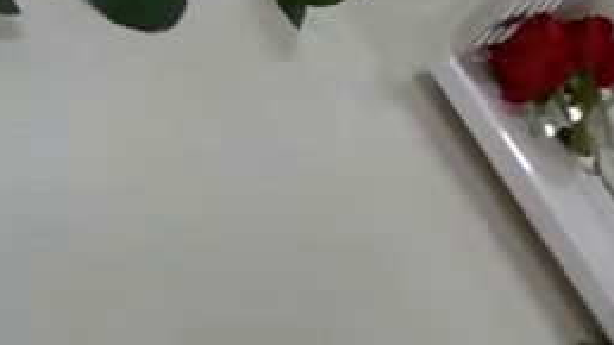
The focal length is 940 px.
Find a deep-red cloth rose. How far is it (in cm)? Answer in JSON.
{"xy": [534, 58], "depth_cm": 80.1}
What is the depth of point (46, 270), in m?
0.435
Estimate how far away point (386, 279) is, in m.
0.608
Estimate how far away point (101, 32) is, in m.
0.541
